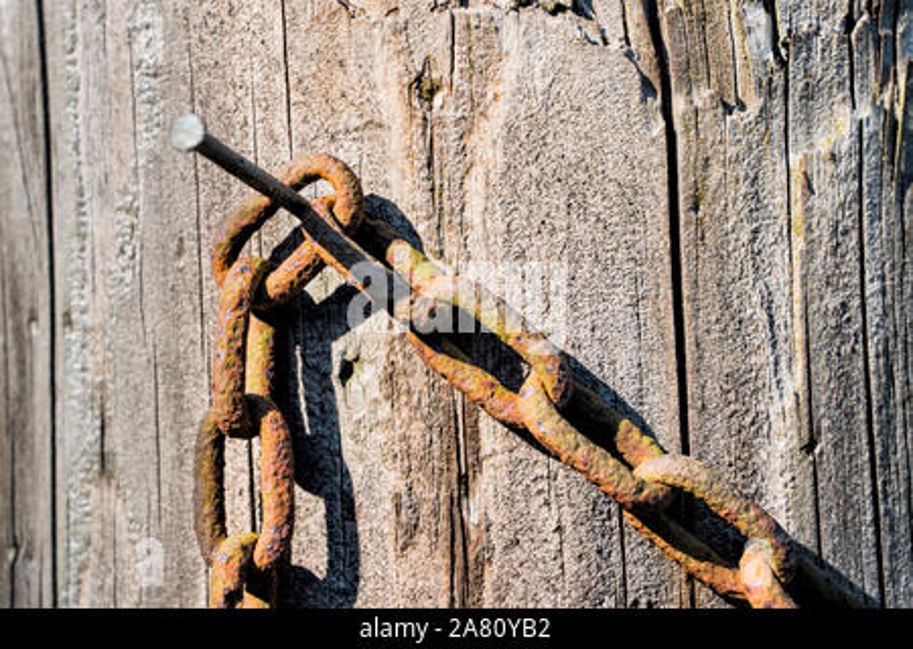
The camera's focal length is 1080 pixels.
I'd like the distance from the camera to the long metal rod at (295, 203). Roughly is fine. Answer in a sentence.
The z-distance from the camera to the long metal rod at (295, 203) is 265 millimetres.
